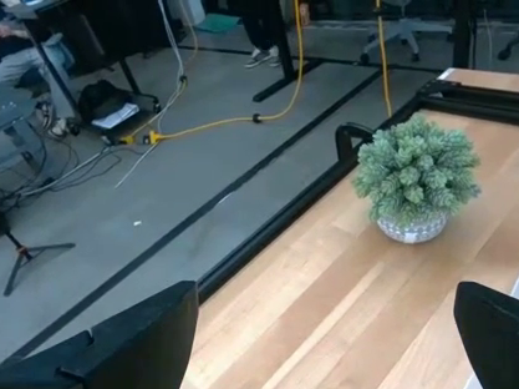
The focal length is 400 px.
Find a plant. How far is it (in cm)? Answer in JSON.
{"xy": [417, 160], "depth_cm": 45.6}
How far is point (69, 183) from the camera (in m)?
2.940
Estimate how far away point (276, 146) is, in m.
2.627
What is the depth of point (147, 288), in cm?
191.9
